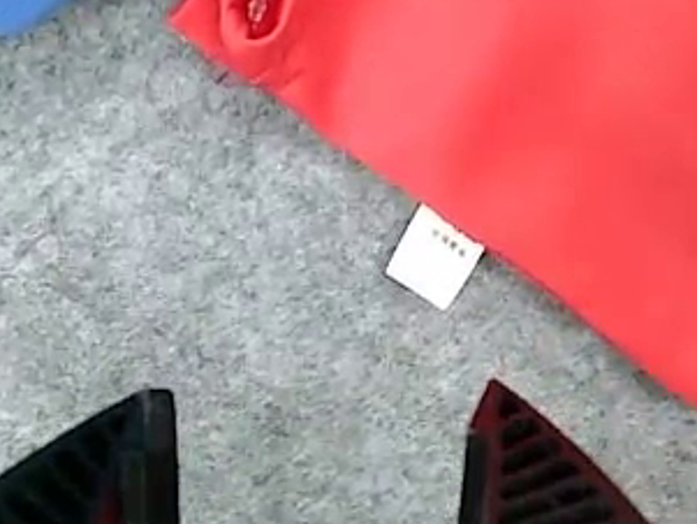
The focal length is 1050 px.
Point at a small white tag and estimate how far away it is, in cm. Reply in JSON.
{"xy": [434, 260], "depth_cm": 22.0}
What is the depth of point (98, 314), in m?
0.226
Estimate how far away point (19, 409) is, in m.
0.237
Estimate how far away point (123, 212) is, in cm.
21.6
